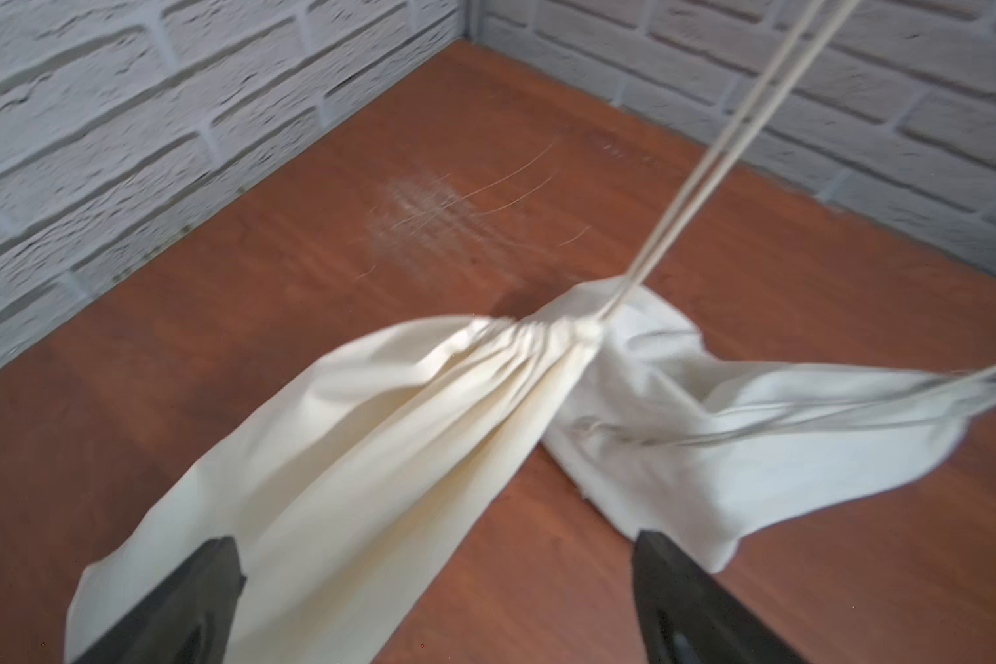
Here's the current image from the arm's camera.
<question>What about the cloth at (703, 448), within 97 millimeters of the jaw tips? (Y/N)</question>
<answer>N.</answer>
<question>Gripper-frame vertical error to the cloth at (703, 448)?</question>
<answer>Down by 73 millimeters.</answer>
